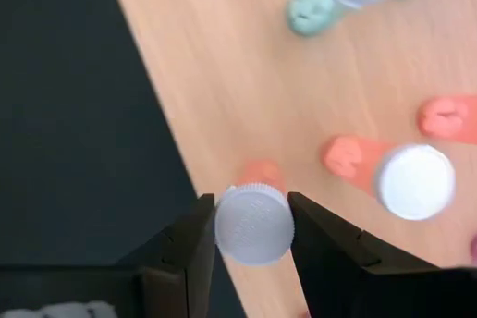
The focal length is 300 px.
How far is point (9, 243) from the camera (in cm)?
17.9
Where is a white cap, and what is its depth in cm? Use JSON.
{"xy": [254, 228], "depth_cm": 9.4}
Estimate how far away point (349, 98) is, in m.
0.160
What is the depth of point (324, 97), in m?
0.160
